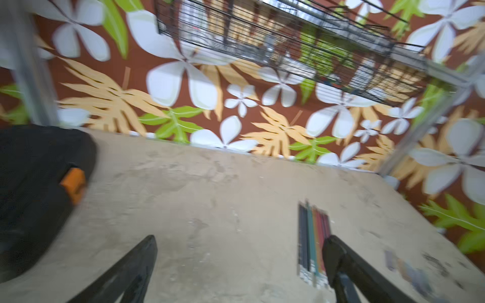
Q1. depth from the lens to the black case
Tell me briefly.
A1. I'd say 0.285 meters.

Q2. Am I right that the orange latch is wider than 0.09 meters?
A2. Nope.

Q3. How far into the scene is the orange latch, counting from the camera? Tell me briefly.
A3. 0.279 meters, roughly.

